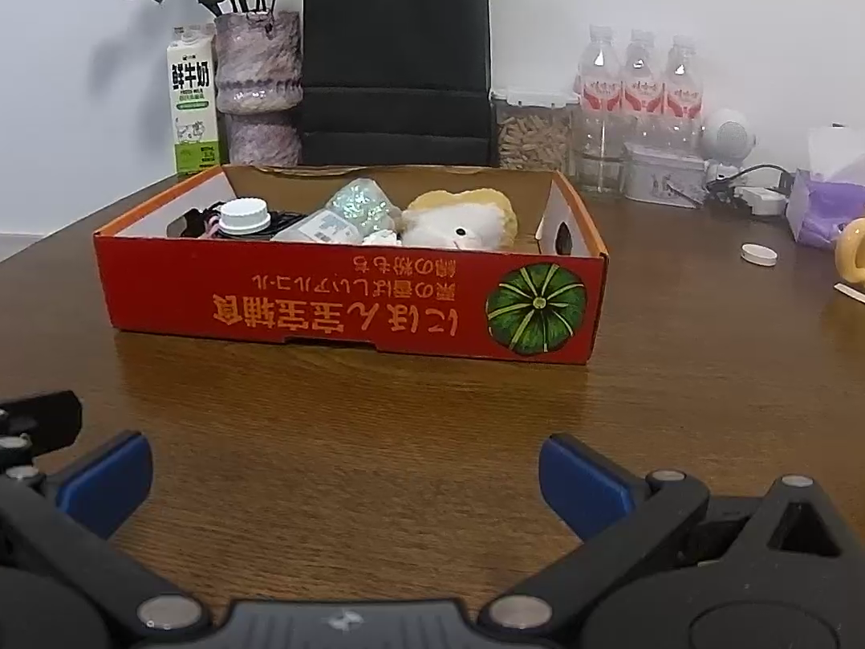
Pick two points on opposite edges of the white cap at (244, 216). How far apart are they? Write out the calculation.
Actual span ≈ 4.1 cm
Opposite edges: (219, 216), (270, 216)
Span in pixels = 270 − 219 = 51 px
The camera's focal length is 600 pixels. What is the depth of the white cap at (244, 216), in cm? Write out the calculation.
Depth = focal length × actual span ÷ span in pixels = 600 × 4.1 ÷ 51 = 48.2 cm
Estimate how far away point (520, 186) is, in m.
0.541
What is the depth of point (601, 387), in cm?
33.2
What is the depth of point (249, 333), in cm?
39.3
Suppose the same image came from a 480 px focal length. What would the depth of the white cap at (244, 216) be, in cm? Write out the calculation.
Depth = focal length × actual span ÷ span in pixels = 480 × 4.1 ÷ 51 = 38.6 cm
